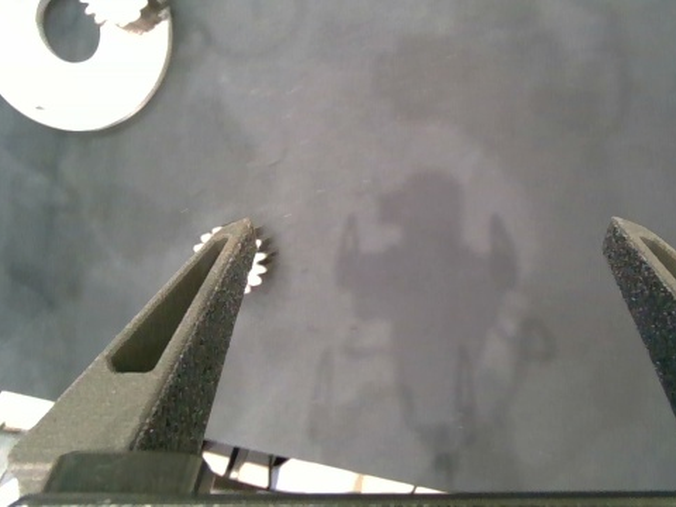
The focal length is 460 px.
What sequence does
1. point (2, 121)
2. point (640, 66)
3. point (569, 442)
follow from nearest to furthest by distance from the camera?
point (640, 66)
point (569, 442)
point (2, 121)

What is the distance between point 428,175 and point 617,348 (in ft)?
0.636

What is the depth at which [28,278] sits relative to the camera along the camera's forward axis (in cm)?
38.9

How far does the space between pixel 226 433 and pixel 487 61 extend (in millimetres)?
350

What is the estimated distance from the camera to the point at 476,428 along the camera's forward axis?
13.85 inches

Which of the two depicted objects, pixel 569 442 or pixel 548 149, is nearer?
pixel 548 149

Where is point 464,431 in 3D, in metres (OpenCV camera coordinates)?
(0.101, 0.142, 0.354)

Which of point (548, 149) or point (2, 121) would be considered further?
point (2, 121)

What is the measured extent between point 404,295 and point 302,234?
89mm

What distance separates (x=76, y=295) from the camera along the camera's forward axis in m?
0.385

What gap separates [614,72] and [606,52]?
1.5 cm

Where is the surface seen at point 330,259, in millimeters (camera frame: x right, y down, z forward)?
(-5, 5, 347)

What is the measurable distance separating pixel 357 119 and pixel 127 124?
17.0cm

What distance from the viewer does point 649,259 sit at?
97 mm

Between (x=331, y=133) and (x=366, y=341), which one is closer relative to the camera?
(x=331, y=133)

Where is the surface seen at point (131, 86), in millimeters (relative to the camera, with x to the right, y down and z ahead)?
(-144, -118, 338)

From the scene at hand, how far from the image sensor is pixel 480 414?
0.349m

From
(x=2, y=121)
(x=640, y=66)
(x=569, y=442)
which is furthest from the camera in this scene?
(x=2, y=121)

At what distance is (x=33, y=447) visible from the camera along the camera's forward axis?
0.225 ft

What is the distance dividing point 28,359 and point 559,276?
0.429 meters

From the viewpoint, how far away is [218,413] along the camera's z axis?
0.384 m

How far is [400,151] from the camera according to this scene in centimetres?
32.5

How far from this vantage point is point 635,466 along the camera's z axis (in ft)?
1.104
